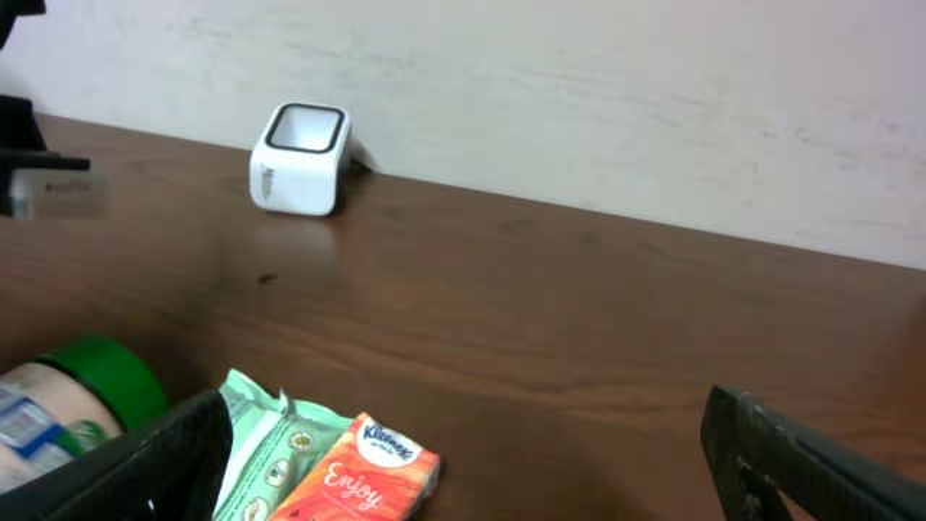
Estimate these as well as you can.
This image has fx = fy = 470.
Input: Is this statement true or false: the green-and-white package at (287, 429) is not to the right of the green-lidded plastic jar at (81, 395)?
Output: False.
Input: If a box is put right beside the green-and-white package at (287, 429) on its right-hand side in the picture, is it horizontally closer to the green-lidded plastic jar at (81, 395) than the green-and-white package at (287, 429) is?
Output: No.
